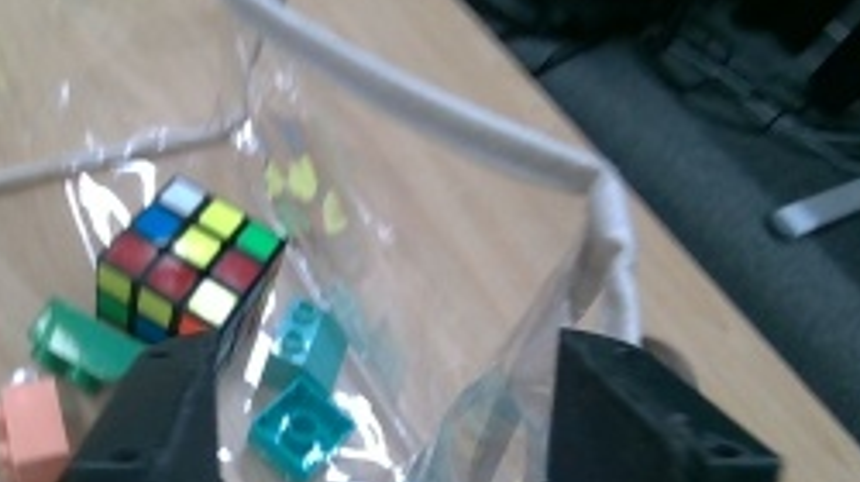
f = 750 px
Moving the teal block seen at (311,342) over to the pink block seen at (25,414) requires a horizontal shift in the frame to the left.
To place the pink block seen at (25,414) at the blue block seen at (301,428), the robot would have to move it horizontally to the right in the image.
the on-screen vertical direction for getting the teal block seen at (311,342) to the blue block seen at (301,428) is down
